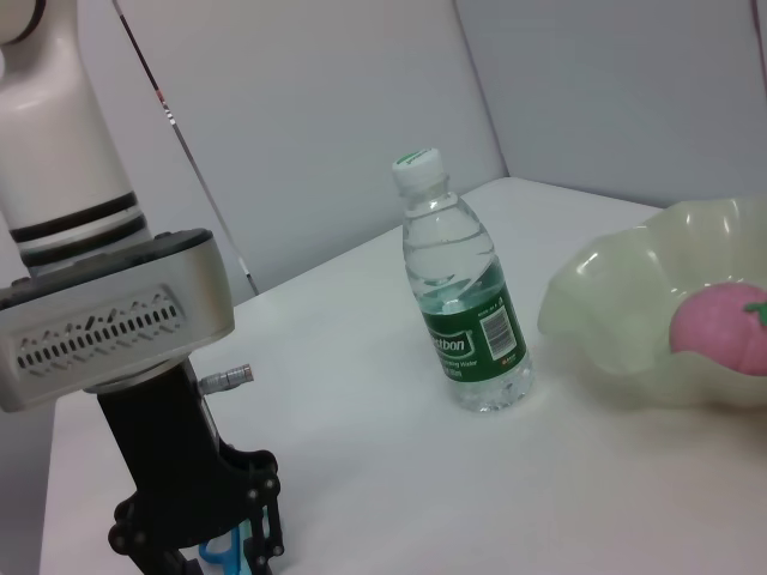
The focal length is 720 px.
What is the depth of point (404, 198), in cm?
45.0
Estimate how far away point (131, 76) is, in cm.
78.8
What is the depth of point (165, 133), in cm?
81.4
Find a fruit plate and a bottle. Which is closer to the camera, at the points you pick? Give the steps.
Fruit plate: at (614, 298), depth ≈ 51.9 cm
Bottle: at (451, 260), depth ≈ 45.1 cm
Depths: 45.1 < 51.9
Closer to the camera: bottle
